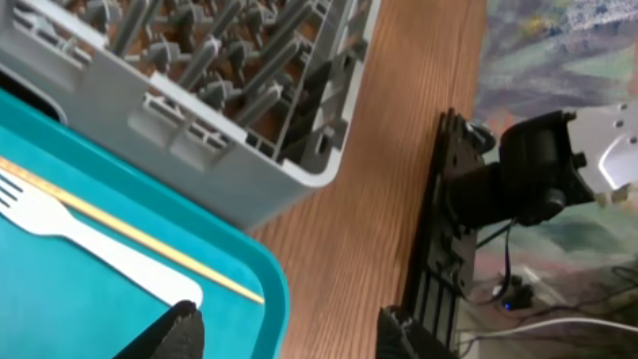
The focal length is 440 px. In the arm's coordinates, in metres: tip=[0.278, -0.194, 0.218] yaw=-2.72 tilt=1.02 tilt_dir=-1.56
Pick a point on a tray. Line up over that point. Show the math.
Tray: pixel (44, 313)
Spot straight below the gripper: (85, 351)
Gap right in the picture ≈ -0.027 m
Gap up in the picture ≈ 0.020 m
Picture right, in the arm's axes = (cos(yaw), sin(yaw)) = (cos(-2.72), sin(-2.72)) = (-0.912, -0.409)
Picture up, in the arm's axes = (-sin(yaw), cos(yaw)) = (0.409, -0.912)
Move = gap right × picture right + gap up × picture up = -0.027 × (-0.912, -0.409) + 0.020 × (0.409, -0.912) = (0.033, -0.007) m
Goal = tip + move = (0.278, -0.194) + (0.033, -0.007) = (0.311, -0.201) m
Distance to move = √(0.033² + (-0.007)²) = 0.034 m
Lined up to begin with (within 0.02 m)? 0.034 ≥ 0.02, so no
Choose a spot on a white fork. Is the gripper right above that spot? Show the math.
White fork: pixel (35, 212)
Spot straight below the gripper: (85, 351)
Gap right in the picture ≈ -0.045 m
Gap up in the picture ≈ 0.080 m
Picture right, in the arm's axes = (cos(yaw), sin(yaw)) = (cos(-2.72), sin(-2.72)) = (-0.912, -0.409)
Picture up, in the arm's axes = (-sin(yaw), cos(yaw)) = (0.409, -0.912)
Move = gap right × picture right + gap up × picture up = -0.045 × (-0.912, -0.409) + 0.080 × (0.409, -0.912) = (0.074, -0.055) m
Goal = tip + move = (0.278, -0.194) + (0.074, -0.055) = (0.352, -0.249) m
Distance to move = √(0.074² + (-0.055)²) = 0.092 m
Lined up (within 0.02 m)? 0.092 ≥ 0.02, so no
